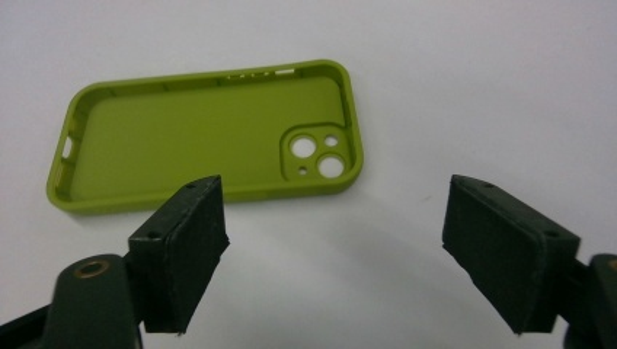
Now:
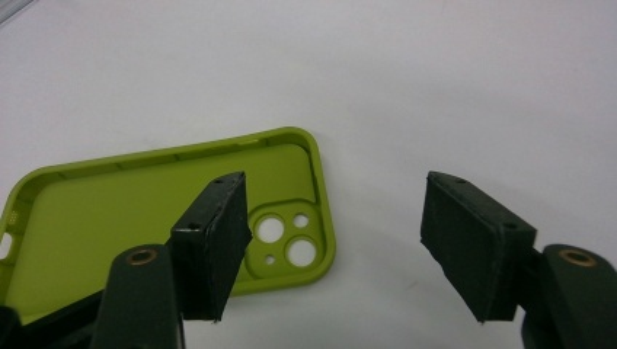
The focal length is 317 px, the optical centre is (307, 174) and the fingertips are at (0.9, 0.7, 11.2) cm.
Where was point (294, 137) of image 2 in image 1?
[328, 70]
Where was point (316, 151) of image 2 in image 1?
[348, 84]
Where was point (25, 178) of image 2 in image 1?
[81, 92]
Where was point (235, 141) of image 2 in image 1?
[272, 70]
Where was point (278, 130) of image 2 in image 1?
[313, 61]
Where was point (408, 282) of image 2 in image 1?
[423, 196]
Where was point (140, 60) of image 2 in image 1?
out of view
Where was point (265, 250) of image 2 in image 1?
[298, 163]
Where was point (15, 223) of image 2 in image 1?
[74, 129]
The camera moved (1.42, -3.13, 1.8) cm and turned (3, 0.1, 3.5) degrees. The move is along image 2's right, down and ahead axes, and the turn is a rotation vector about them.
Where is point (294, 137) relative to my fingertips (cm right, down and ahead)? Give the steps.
Same point in image 1: (328, 70)
Lens distortion: small
Corrected for the turn = (328, 70) rotated by (-3, -0.1, -3.5) degrees = (321, 87)
Parallax in y = 87 - 137 = -50 px
Pixels from centre = 87 - 174 = -87 px
Depth = (focal length * move down - pixels from centre * move ahead) / parallax = (317 * (-3.13) - (-87) * 1.8) / (-50) = (-992.21 - (-156.6)) / (-50) = -835.61 / (-50) = 16.7 cm
Right of the camera = (x - centre x) * depth / focal length = (294 - 307) * 16.7 / 317 = -0.7 cm
Down from the camera = (y - centre y) * depth / focal length = (137 - 174) * 16.7 / 317 = -1.9 cm
From the fingertips = (right, down, depth) - fingertips = (-0.7, -1.9, 16.7) - (0.9, 0.7, 11.2) = (-1.6, -2.6, 5.5) cm
Would closing now pinch that exact spot? no
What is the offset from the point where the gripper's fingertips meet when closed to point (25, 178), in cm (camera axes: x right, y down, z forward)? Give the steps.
Same point in image 1: (81, 92)
Lens distortion: small
Corrected for the turn = (81, 92) rotated by (-3, -0.1, -3.5) degrees = (79, 123)
Parallax in y = 123 - 178 = -55 px
Pixels from centre = 123 - 174 = -51 px
Depth = (focal length * move down - pixels from centre * move ahead) / parallax = (317 * (-3.13) - (-51) * 1.8) / (-55) = (-992.21 - (-91.8)) / (-55) = -900.41 / (-55) = 16.4 cm
Right of the camera: about -14.8 cm
Down from the camera: about 0.2 cm
From the fingertips = (right, down, depth) - fingertips = (-14.8, 0.2, 16.4) - (0.9, 0.7, 11.2) = (-15.7, -0.5, 5.2) cm
Would closing now pinch that exact spot? no
